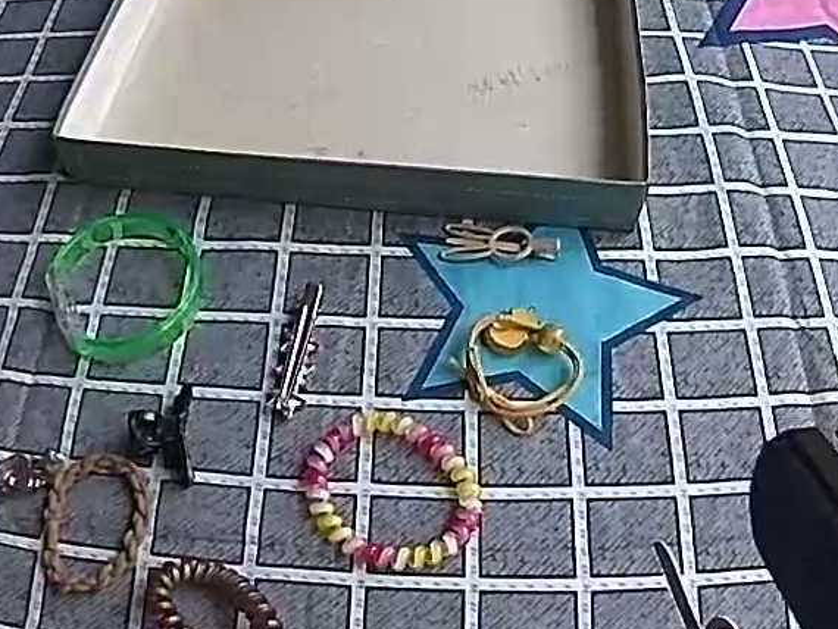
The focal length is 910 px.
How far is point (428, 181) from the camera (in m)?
0.410
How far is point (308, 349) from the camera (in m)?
0.383
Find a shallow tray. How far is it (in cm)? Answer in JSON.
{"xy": [402, 63], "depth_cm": 49.3}
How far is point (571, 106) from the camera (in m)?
0.466
